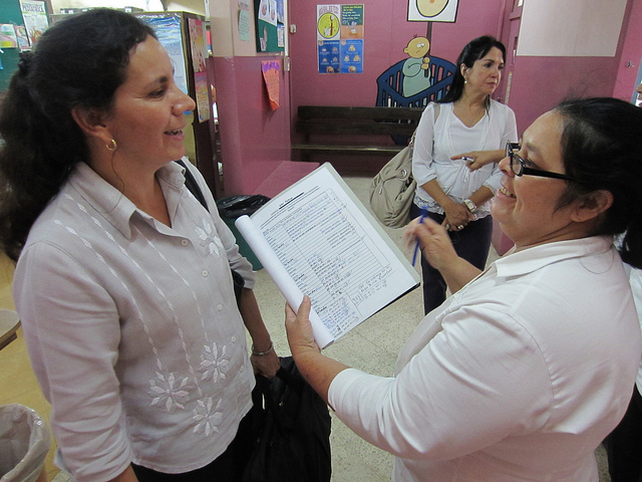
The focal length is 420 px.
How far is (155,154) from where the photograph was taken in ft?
2.98

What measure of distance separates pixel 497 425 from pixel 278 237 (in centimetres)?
66

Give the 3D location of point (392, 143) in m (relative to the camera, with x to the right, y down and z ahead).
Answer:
(1.05, -1.43, 6.16)

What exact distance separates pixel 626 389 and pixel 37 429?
1626mm

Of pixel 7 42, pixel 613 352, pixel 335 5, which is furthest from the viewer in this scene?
pixel 335 5

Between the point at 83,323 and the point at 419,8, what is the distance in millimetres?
6001

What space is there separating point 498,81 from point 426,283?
1094mm

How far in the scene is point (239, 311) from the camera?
1.23 m

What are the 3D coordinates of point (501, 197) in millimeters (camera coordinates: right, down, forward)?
(428, -104, 1006)

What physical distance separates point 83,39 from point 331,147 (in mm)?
5453

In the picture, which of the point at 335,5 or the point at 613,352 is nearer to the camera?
the point at 613,352

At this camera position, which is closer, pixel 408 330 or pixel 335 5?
pixel 408 330

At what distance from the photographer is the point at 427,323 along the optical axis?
97cm

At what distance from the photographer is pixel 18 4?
337cm

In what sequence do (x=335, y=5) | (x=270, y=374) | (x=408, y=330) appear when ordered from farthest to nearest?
(x=335, y=5), (x=408, y=330), (x=270, y=374)

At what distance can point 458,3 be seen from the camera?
5.46 metres

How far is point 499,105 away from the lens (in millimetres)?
2137

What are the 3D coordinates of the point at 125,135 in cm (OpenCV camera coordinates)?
(-40, -22, 86)

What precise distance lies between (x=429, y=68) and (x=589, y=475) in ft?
18.7

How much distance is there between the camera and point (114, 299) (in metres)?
0.81

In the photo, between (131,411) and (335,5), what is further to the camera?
(335,5)

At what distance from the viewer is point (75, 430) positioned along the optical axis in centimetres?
79

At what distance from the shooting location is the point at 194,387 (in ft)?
3.17
